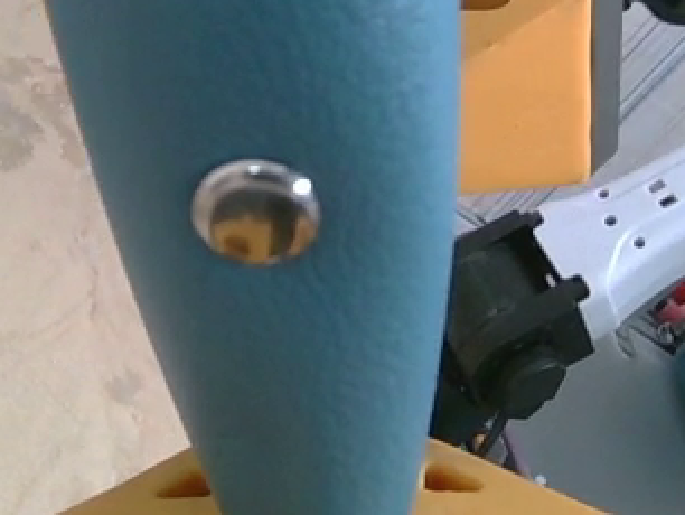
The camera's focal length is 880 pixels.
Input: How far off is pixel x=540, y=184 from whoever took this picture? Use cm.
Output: The depth is 13.6 cm.
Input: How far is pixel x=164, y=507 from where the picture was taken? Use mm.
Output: 78 mm from the camera.
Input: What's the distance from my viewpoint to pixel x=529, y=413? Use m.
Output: Around 0.474 m.
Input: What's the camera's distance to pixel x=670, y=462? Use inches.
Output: The camera is 28.6 in from pixel x=670, y=462.
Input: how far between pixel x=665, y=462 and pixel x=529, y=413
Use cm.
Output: I get 30.4 cm.
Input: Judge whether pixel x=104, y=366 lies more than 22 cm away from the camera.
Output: yes
